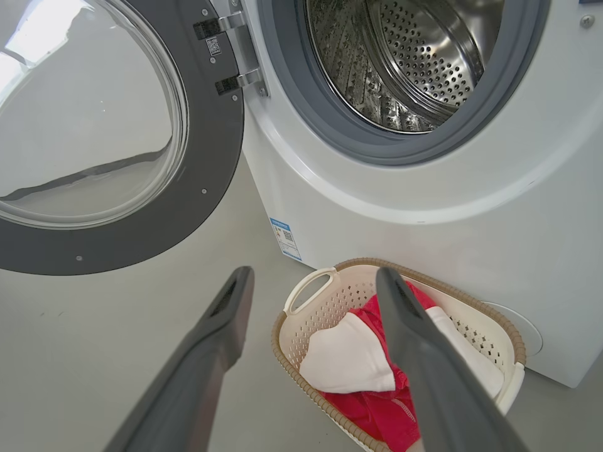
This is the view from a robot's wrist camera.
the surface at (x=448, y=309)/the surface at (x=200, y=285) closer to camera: the surface at (x=448, y=309)
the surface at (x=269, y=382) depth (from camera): 52.4 cm
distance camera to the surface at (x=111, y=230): 45.2 cm
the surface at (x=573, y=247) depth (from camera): 28.9 cm
